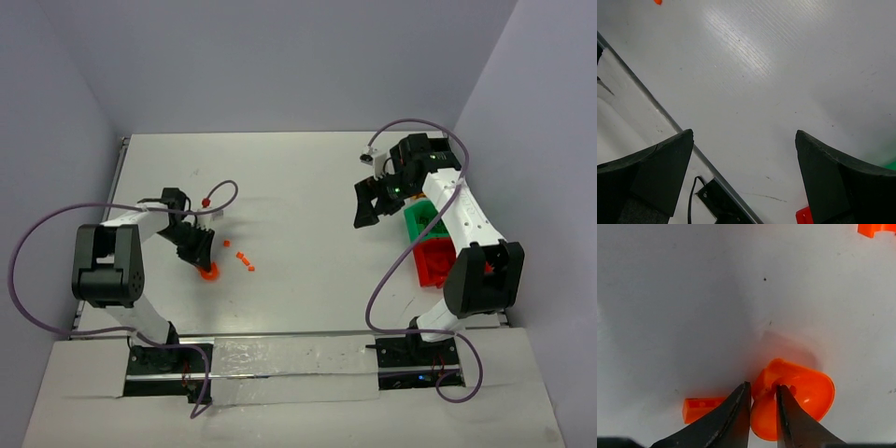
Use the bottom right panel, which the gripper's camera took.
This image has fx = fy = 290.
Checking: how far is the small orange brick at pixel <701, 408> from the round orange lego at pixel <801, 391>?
5.0 centimeters
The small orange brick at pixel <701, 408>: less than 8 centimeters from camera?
no
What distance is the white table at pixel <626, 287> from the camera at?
10.6 centimeters
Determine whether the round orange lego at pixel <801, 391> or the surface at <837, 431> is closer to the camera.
the round orange lego at pixel <801, 391>
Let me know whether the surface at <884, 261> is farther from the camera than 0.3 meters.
no
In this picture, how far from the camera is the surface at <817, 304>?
13.6 centimeters
